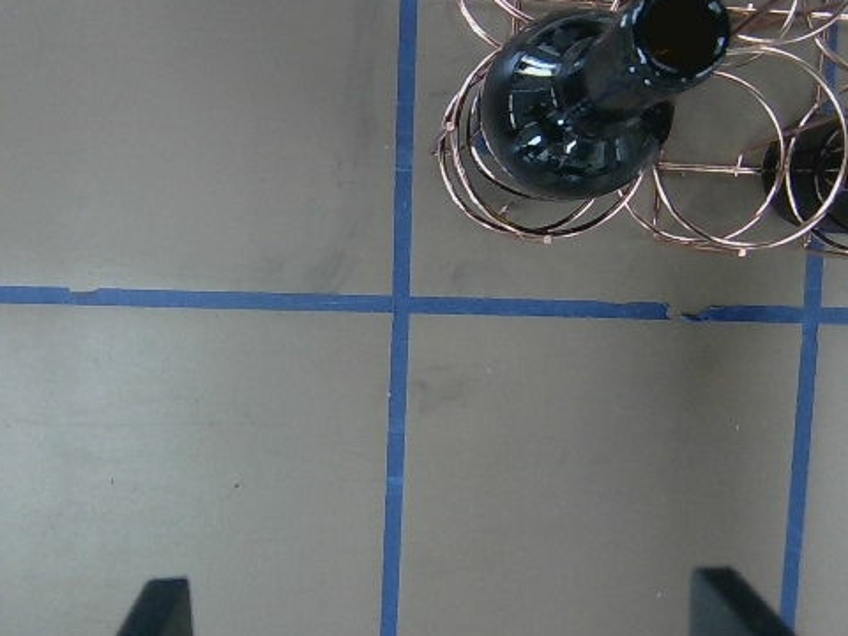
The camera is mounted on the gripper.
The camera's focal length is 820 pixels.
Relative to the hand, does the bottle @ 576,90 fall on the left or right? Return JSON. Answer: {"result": "right"}
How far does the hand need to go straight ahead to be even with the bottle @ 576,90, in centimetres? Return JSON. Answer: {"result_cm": 11.6}
